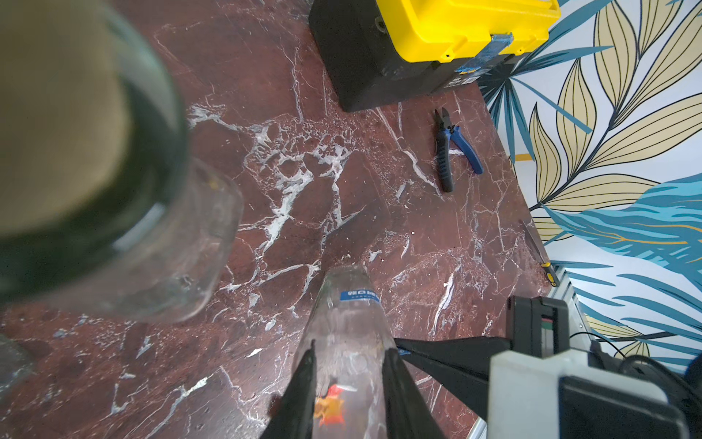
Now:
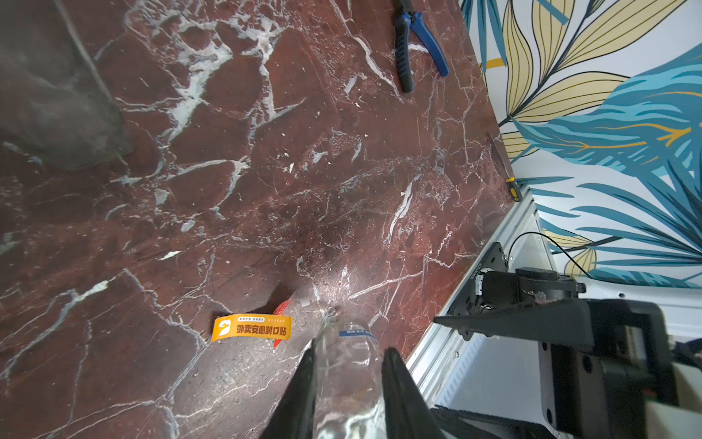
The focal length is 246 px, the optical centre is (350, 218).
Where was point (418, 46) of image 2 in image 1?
[456, 150]
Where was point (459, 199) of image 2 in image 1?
[497, 286]
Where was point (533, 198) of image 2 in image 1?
[570, 281]
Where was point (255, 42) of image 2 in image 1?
[329, 165]
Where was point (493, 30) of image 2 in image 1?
[520, 130]
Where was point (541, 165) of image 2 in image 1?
[576, 251]
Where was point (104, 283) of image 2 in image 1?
[205, 380]
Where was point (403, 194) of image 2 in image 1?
[445, 285]
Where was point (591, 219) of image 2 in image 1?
[637, 310]
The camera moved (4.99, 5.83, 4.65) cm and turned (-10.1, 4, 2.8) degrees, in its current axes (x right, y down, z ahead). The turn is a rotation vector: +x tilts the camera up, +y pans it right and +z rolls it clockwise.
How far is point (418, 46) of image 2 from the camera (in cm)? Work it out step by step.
Match in image 1: (456, 150)
Lens distortion: small, but non-square pixels can throw off triangulation
Depth ≈ 42.6 cm
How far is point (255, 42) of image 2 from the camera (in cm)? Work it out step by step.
Match in image 1: (329, 165)
Lens distortion: small, but non-square pixels can throw off triangulation
Depth ≈ 27.2 cm
